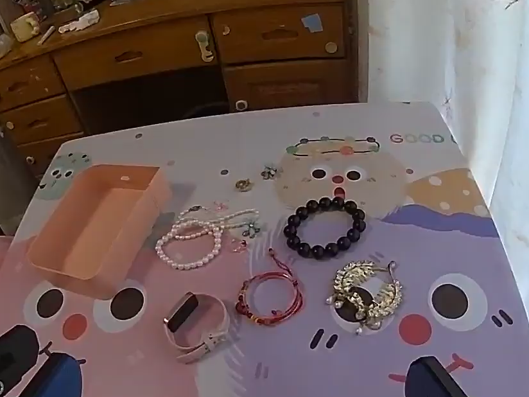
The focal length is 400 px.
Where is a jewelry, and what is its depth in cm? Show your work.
Location: (323, 202)
Opposite edges: (285, 235), (365, 219)
Apparent size = sqrt((365 - 285)^2 + (235 - 219)^2) = 82 px
Real size ≈ 9.6 cm
Distance from the camera = focal length * real size / apparent size = 400 * 9.6 / 82 = 46.8 cm
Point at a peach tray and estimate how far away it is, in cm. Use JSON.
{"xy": [88, 246], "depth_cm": 51.0}
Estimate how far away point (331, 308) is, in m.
0.395
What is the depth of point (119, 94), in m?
1.338
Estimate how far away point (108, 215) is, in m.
0.538
